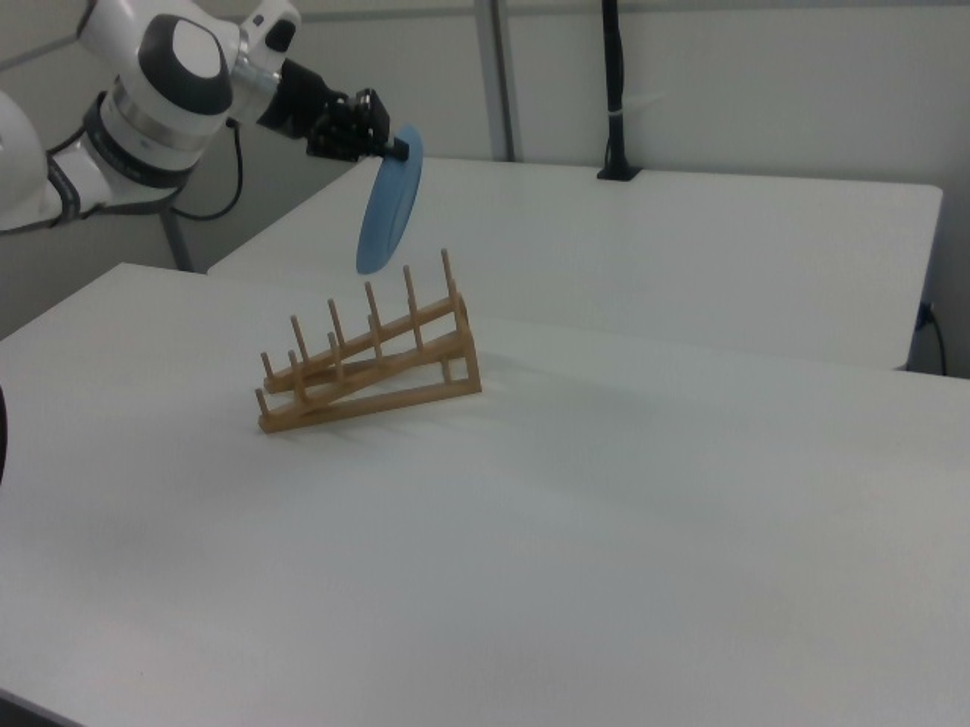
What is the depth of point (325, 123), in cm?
100.3
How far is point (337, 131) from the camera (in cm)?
100.2
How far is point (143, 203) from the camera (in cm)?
88.0
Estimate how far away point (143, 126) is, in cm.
81.9
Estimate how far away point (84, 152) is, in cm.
84.8
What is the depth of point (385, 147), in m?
1.046
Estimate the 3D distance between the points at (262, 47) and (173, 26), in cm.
10.5
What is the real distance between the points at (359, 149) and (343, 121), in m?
0.054
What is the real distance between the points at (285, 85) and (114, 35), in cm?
17.6
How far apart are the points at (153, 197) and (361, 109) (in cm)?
23.6
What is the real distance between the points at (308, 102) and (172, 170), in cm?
17.2
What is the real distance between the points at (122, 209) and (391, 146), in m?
0.313
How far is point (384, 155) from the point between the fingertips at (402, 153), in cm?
2.4
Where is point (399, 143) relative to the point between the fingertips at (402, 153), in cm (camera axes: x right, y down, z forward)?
-0.1, -0.7, -2.4
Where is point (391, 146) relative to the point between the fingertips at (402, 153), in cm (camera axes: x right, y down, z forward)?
-1.0, -0.3, -2.7
